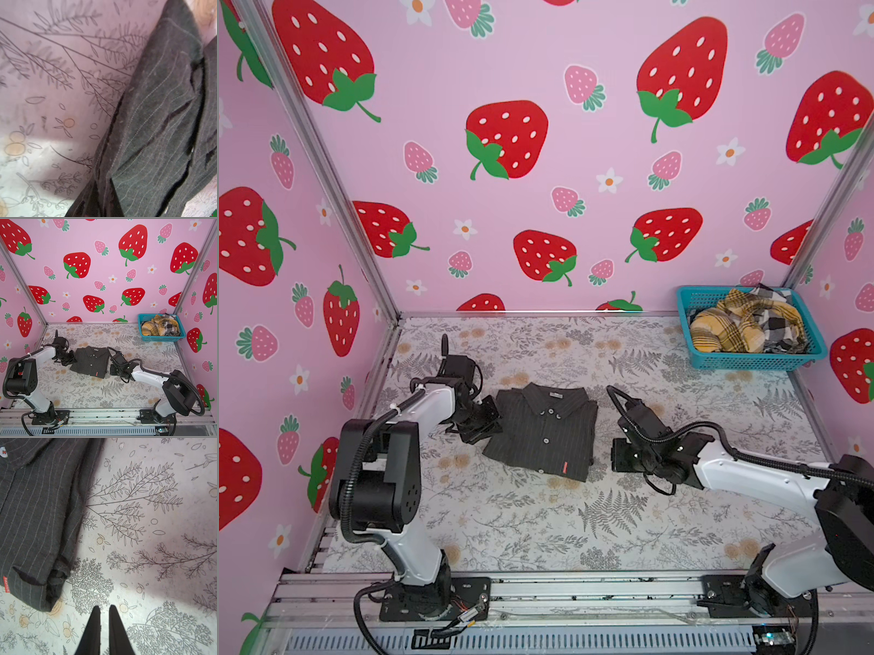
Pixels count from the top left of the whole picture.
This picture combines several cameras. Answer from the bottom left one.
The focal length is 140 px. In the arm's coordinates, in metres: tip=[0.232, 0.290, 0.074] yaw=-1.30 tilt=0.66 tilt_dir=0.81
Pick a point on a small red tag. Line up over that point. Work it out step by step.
Small red tag: at (6, 584)
Going straight down, the gripper lands at: (125, 588)
Offset right in the picture ≈ -0.137 m
Offset up in the picture ≈ 0.001 m
Picture right, in the arm's axes = (cos(yaw), sin(yaw)) = (cos(-1.30), sin(-1.30)) = (0.267, -0.964)
Picture up, in the arm's axes = (-sin(yaw), cos(yaw)) = (0.964, 0.267)
Move = offset right × picture right + offset up × picture up = -0.137 × (0.267, -0.964) + 0.001 × (0.964, 0.267) = (-0.036, 0.132) m
New position = tip + move = (0.232, 0.290) + (-0.036, 0.132) = (0.196, 0.422) m
Length of the move = √((-0.036)² + 0.132²) = 0.137 m
Lined up before the move (within 0.02 m)? 0.137 ≥ 0.02, so no
